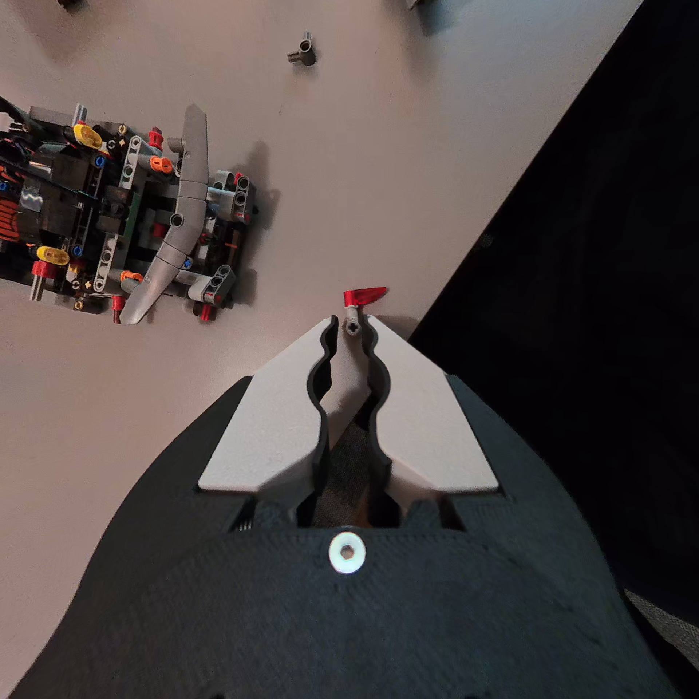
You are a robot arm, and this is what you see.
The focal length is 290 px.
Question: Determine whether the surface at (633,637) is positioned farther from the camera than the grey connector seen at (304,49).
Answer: No

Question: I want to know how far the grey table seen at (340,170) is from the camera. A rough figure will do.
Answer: 17 centimetres from the camera.

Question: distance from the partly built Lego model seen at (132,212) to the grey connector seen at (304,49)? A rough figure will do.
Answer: 13 centimetres

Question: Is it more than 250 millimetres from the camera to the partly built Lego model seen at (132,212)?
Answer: No

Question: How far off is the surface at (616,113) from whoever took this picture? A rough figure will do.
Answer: That's 15 centimetres.

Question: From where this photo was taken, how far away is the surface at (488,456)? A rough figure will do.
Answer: That's 7 centimetres.

